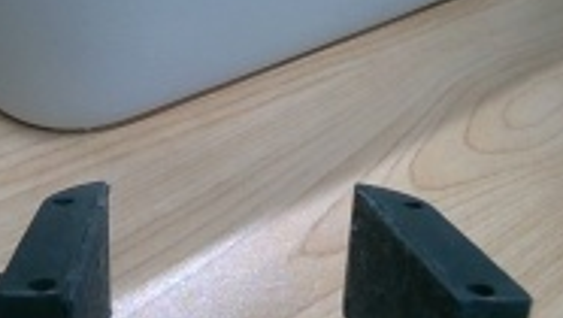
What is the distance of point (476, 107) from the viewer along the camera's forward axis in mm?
229

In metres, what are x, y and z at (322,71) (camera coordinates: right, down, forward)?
(0.012, -0.028, 0.219)

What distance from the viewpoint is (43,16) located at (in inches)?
5.43

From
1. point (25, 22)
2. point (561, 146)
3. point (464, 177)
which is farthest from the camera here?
point (561, 146)

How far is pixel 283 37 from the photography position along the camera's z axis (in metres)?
0.198

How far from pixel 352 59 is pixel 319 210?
2.82 inches

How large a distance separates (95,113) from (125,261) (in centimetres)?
4.1

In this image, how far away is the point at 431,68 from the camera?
23.8 centimetres

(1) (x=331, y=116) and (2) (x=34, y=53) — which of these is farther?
(1) (x=331, y=116)

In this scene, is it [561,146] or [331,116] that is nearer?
[331,116]

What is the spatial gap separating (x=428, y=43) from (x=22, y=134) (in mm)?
150

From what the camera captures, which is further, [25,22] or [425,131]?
[425,131]

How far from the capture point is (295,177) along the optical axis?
18.2cm

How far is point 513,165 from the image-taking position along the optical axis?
21.3cm

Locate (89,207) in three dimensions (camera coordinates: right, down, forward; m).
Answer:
(-0.027, 0.007, 0.089)

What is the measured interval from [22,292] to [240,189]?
0.107m

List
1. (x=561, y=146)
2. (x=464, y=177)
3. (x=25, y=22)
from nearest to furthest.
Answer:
(x=25, y=22), (x=464, y=177), (x=561, y=146)

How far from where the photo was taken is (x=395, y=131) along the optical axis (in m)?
0.208

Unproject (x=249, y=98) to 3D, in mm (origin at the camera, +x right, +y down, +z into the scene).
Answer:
(-10, -18, 199)

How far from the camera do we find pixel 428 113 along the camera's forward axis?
0.219 metres

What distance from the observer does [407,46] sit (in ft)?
0.797

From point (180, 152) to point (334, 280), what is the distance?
5.2 centimetres

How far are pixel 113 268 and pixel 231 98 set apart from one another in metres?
0.071
